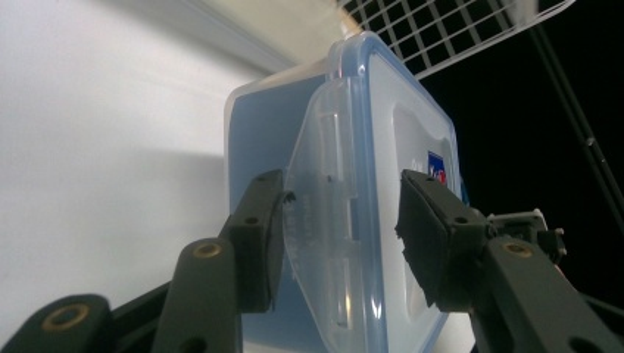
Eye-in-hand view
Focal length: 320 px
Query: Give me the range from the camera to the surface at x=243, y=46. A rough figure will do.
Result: Its depth is about 25 cm.
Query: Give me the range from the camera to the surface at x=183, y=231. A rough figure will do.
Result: Its depth is about 16 cm.
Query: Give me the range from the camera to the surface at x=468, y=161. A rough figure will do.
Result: Its depth is about 114 cm.
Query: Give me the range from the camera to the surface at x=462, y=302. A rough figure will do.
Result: Its depth is about 7 cm.
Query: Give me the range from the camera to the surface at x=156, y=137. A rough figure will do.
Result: Its depth is about 16 cm.
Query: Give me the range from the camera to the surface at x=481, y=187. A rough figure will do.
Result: Its depth is about 111 cm.
